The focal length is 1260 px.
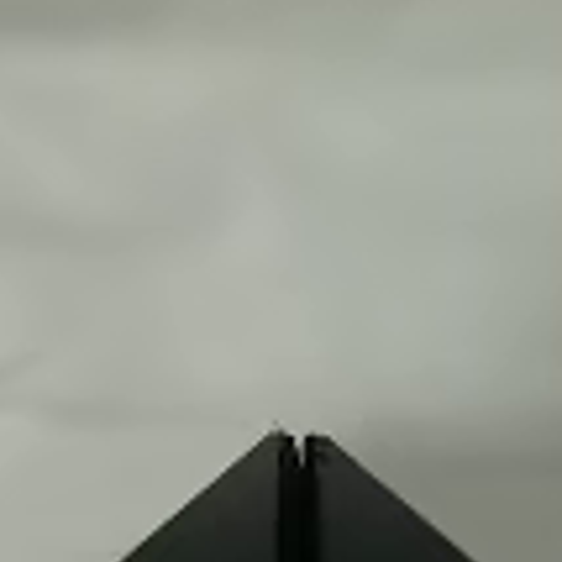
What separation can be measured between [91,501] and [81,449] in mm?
12

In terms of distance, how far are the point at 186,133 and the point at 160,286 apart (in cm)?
3.4

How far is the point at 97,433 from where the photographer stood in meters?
0.272

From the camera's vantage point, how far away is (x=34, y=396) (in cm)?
26.3

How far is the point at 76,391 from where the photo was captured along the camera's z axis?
0.883 ft

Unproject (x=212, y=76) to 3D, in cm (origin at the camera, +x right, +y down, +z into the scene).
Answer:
(-1.5, -4.6, 28.5)

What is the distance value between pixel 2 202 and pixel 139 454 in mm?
63

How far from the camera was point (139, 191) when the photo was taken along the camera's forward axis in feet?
0.904

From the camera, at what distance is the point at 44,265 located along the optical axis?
26.3 cm

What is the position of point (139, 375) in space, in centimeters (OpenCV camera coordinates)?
(-3.1, 2.1, 27.7)

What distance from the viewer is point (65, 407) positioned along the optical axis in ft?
0.878

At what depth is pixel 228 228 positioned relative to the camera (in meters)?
0.283

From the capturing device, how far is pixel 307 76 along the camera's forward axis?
29.2cm

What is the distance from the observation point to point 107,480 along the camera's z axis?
0.274 metres

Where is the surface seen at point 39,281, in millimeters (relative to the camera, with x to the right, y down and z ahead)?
(-50, 0, 263)
